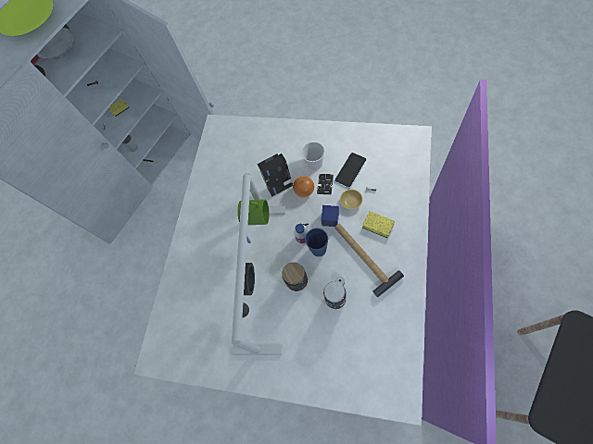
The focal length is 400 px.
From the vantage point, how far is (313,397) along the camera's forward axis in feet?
3.932

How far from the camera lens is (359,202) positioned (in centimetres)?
141.1

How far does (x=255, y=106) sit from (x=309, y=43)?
597 millimetres

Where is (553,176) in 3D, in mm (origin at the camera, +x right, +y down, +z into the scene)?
(1335, -238, 2056)

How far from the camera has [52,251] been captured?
7.378ft

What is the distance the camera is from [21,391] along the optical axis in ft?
6.445

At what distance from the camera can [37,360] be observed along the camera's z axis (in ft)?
6.614

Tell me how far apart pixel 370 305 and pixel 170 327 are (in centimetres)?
67.2

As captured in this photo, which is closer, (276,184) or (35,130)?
(276,184)

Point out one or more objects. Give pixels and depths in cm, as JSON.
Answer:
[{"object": "cup", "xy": [313, 154], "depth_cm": 150.3}, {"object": "cube", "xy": [330, 215], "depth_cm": 135.8}, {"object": "bowl", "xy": [351, 199], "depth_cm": 142.9}, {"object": "mug", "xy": [257, 212], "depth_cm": 125.0}]

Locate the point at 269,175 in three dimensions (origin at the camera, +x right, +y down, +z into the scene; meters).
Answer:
(-0.093, -0.159, 1.342)

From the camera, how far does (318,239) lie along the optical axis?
1355 millimetres

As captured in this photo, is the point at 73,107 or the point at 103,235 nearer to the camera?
the point at 73,107

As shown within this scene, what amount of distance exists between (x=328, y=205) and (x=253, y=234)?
290 mm

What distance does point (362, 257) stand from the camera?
132.3cm

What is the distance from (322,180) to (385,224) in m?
0.290

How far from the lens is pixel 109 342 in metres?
2.005
